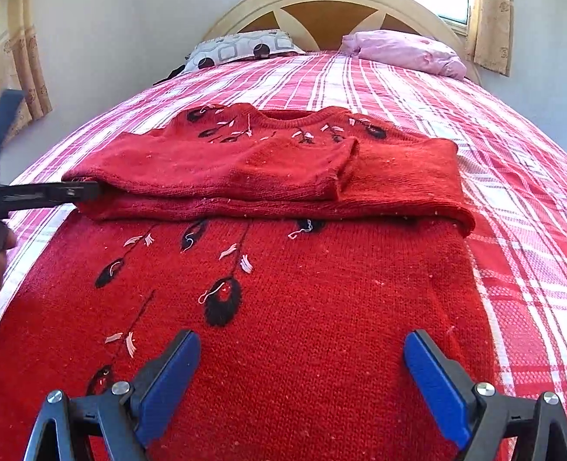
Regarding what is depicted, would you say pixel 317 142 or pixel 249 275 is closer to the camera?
pixel 249 275

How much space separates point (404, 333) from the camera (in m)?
0.105

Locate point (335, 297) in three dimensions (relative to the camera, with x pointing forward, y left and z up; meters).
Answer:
(0.125, -0.025, -0.032)

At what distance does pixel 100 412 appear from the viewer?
0.155 ft

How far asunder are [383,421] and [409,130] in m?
0.340

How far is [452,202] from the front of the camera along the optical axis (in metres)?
0.149

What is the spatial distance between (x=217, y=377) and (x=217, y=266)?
6.8cm

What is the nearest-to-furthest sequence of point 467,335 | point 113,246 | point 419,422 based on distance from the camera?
point 419,422 < point 467,335 < point 113,246

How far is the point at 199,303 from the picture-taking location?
0.131m

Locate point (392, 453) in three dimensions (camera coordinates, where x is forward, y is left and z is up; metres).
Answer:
(0.066, -0.039, -0.082)

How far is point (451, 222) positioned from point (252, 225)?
13.2cm

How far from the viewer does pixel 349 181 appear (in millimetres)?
195

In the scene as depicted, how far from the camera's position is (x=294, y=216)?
17.9 cm

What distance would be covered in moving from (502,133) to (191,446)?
62.0 cm

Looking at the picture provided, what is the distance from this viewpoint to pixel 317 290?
130 millimetres

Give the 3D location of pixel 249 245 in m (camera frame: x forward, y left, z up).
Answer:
(0.162, 0.021, -0.009)

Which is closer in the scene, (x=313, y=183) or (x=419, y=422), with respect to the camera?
(x=419, y=422)

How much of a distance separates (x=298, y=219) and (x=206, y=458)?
0.147m

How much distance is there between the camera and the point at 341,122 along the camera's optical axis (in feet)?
1.024

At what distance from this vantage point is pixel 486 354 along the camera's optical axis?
88 mm

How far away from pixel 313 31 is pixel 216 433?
1802mm

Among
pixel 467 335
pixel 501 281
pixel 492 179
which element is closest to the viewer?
pixel 467 335

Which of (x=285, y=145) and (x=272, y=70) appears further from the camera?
(x=272, y=70)
